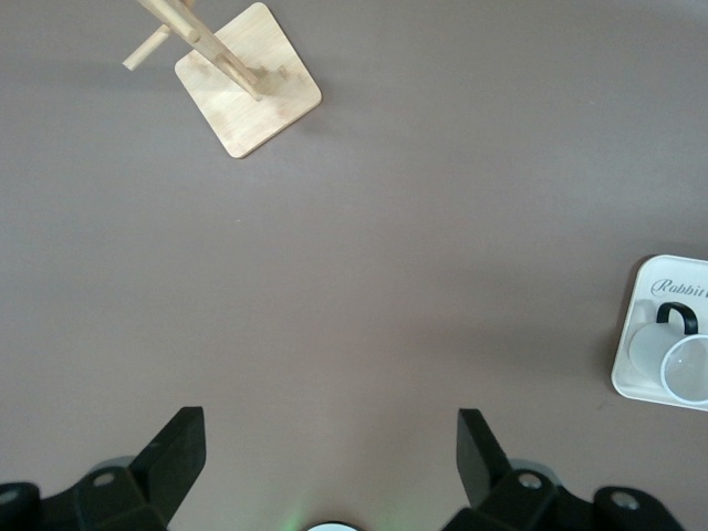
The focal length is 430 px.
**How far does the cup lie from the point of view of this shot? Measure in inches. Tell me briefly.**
The camera is separated from the cup by 24.1 inches.

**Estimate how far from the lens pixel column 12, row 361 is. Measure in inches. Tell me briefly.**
The depth at pixel column 12, row 361 is 27.9 inches.

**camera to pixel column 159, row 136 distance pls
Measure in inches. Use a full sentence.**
Pixel column 159, row 136 lies at roughly 25.3 inches from the camera.

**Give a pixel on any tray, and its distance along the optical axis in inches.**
column 644, row 304, 24.8 inches

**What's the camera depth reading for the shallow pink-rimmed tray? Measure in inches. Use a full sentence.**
I don't see the shallow pink-rimmed tray anywhere in the frame.

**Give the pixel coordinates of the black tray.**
The camera can't see the black tray from here.

